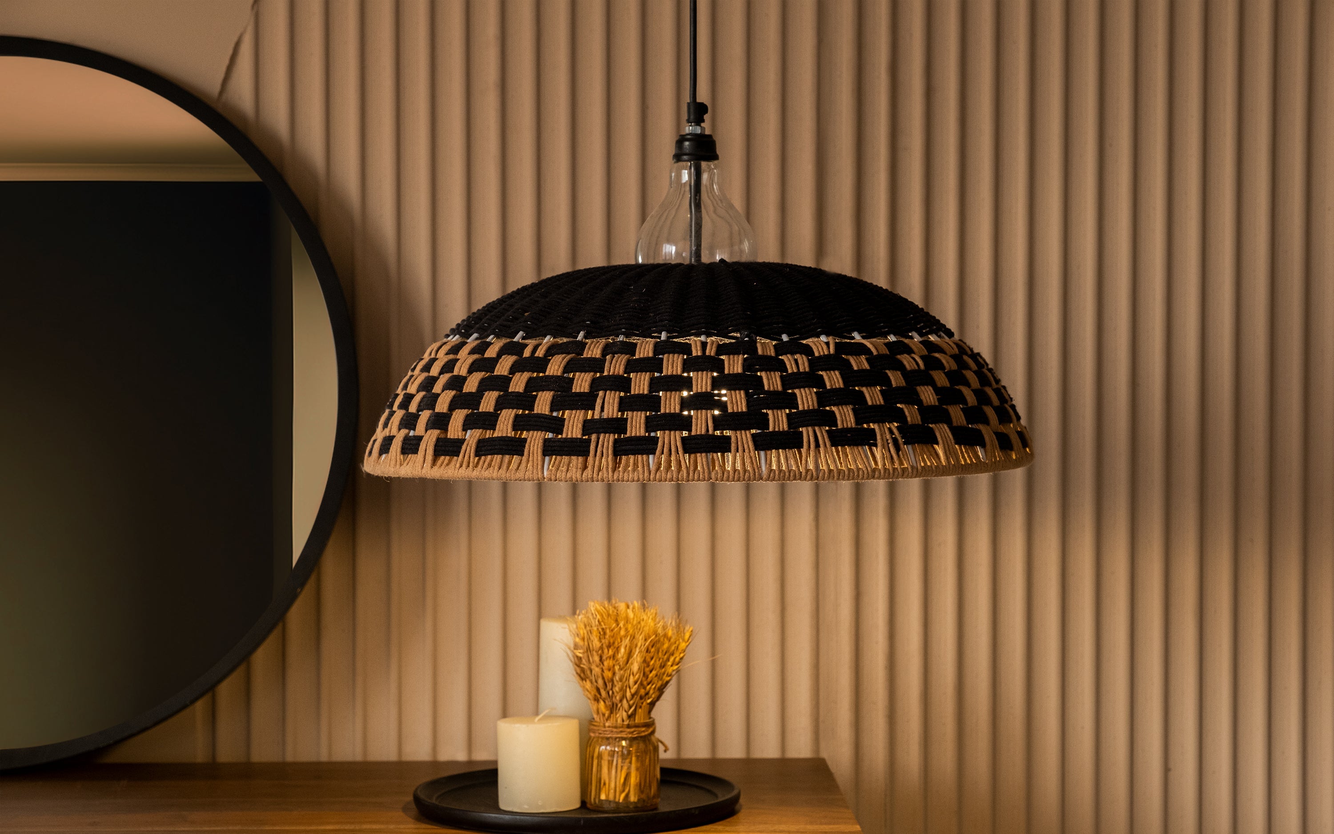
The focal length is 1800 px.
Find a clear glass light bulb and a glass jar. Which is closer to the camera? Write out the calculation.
Clear glass light bulb: pixel (713, 224), depth: about 133.9 cm
Glass jar: pixel (622, 766), depth: about 164.2 cm
Depths: 133.9 < 164.2
Closer: clear glass light bulb
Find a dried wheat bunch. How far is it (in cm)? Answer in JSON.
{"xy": [626, 658], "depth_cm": 162.2}
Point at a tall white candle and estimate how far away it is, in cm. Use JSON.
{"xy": [560, 677], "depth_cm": 170.3}
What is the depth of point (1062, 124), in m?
1.94
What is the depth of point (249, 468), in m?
1.91
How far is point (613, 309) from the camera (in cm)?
119.9
